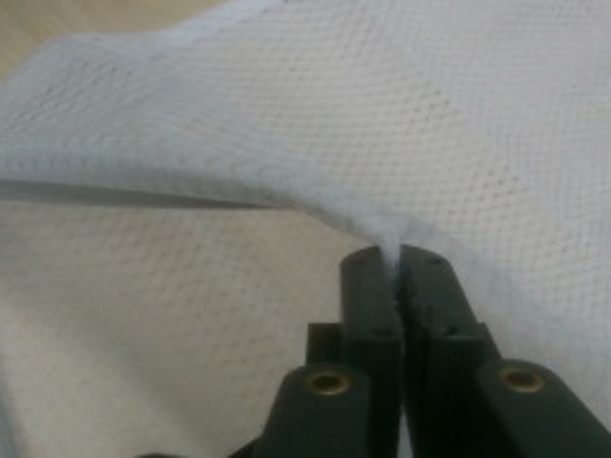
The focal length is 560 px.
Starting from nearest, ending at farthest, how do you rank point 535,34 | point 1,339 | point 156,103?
point 1,339
point 156,103
point 535,34

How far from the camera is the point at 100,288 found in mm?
203

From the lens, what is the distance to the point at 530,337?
0.22 meters

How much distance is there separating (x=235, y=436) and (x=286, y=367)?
0.03 m

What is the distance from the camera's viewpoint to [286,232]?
228 mm

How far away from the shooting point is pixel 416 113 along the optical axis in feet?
0.86

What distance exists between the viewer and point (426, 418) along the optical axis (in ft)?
0.26

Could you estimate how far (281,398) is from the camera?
0.223 feet

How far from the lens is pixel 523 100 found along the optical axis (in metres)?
0.28

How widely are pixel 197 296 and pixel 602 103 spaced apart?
23.6 cm

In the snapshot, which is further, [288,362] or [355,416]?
[288,362]

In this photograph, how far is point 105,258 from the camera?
207 millimetres

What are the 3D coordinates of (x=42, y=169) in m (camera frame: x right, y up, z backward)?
(-0.090, 0.020, -0.195)

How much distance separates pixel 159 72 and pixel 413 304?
19.7 centimetres

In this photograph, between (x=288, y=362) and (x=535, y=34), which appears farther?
(x=535, y=34)

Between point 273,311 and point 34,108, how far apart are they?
0.12m

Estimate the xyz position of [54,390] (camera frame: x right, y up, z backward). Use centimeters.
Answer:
(-8.5, -5.5, -19.1)

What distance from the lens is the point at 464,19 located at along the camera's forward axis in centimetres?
29.7

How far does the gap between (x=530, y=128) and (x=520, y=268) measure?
0.08 metres

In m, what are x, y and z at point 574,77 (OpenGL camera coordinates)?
(0.146, 0.082, -0.295)

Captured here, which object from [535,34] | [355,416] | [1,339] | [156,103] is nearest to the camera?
[355,416]

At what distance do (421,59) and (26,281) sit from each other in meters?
0.20

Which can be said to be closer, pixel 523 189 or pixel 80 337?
pixel 80 337
